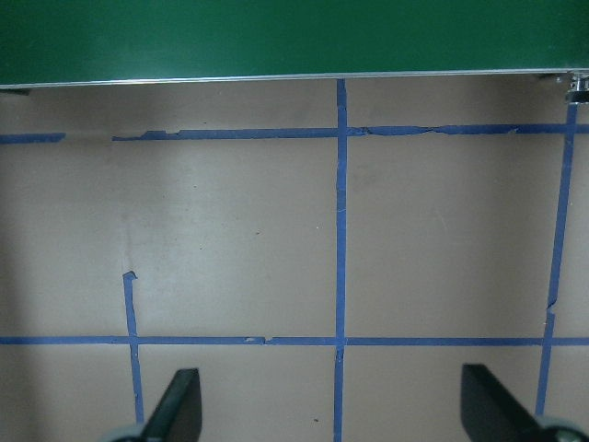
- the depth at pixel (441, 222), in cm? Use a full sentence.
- Pixel (441, 222) sits 46.8 centimetres from the camera.
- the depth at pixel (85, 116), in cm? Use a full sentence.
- Pixel (85, 116) sits 46.2 centimetres from the camera.
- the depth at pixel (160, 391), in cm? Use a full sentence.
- Pixel (160, 391) sits 52.0 centimetres from the camera.
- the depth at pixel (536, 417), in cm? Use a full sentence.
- Pixel (536, 417) sits 50.8 centimetres from the camera.
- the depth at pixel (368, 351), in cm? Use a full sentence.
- Pixel (368, 351) sits 50.0 centimetres from the camera.
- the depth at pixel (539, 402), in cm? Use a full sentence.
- Pixel (539, 402) sits 50.4 centimetres from the camera.
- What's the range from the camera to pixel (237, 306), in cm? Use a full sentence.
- The depth of pixel (237, 306) is 49.6 centimetres.
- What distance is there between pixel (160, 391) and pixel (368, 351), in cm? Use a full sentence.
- The vector from pixel (160, 391) to pixel (368, 351) has a length of 25.8 centimetres.
